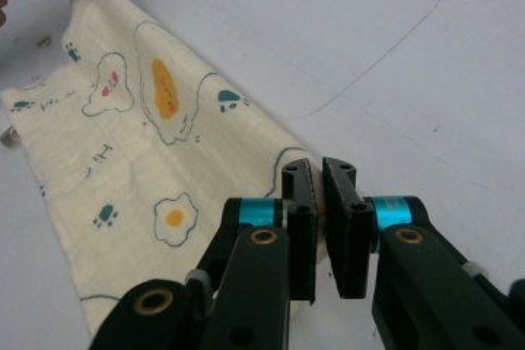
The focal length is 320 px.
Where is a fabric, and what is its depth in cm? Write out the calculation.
Location: (150, 142)
Endpoints: (57, 234), (206, 64)
Size in pixels = √((206 - 57)² + (234 - 64)²) = 226 px
Physical size ≈ 13.9 cm
Distance from the camera = focal length · physical size / size in pixels = 320 · 13.9 / 226 = 19.7 cm
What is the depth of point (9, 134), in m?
0.254
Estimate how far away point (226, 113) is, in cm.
17.5
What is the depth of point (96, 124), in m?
0.236
